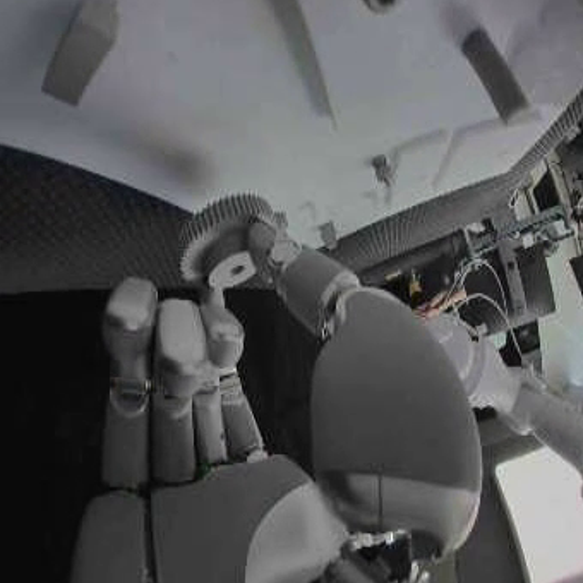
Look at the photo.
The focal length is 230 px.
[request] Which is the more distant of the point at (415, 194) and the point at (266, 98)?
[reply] point at (415, 194)
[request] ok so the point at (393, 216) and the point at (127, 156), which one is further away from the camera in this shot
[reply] point at (393, 216)
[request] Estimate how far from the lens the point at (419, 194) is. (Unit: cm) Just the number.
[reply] 27.5
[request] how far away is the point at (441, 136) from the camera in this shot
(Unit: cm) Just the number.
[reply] 16.2
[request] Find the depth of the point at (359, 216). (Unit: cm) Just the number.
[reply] 29.8
